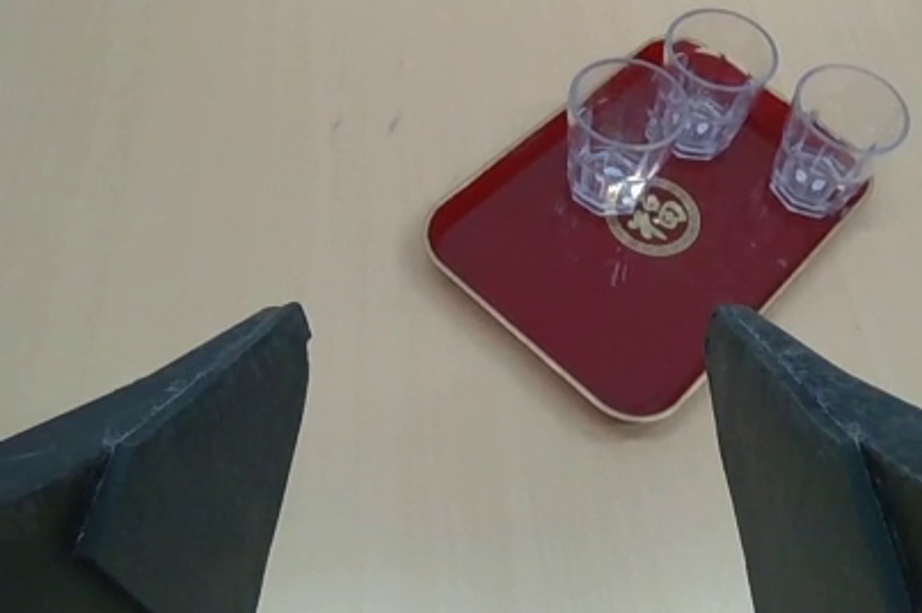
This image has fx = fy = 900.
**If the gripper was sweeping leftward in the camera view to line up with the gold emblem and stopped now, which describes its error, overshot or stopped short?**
overshot

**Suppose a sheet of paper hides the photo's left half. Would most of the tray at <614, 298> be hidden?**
no

